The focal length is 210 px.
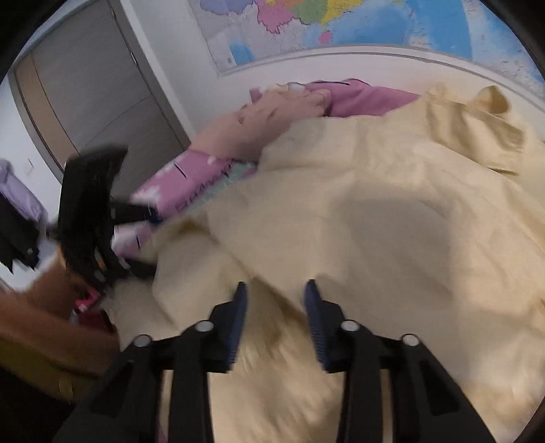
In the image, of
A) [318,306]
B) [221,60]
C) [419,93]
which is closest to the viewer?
[318,306]

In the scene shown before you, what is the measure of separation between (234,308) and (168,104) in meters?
1.423

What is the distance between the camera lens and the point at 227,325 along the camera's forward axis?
0.086m

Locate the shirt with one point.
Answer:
(375, 221)

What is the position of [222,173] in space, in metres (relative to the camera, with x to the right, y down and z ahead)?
(-0.087, -0.106, 0.349)

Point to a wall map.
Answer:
(340,31)

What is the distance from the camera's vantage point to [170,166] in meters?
0.476

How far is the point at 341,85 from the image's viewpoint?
0.311 metres

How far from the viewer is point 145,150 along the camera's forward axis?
109.8 centimetres

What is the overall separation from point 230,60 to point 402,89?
54.5 centimetres

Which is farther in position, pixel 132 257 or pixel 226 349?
pixel 132 257

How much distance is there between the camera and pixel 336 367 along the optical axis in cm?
6.4

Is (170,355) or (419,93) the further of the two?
(419,93)

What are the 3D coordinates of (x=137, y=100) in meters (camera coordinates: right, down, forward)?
(-0.815, -0.809, 0.870)

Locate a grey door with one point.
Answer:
(103,101)

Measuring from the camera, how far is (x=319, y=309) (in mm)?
92

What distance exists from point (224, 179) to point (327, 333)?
308mm

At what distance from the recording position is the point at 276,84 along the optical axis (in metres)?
0.449

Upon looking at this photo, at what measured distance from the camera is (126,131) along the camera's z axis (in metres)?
0.932

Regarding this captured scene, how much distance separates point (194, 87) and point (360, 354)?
3.732ft
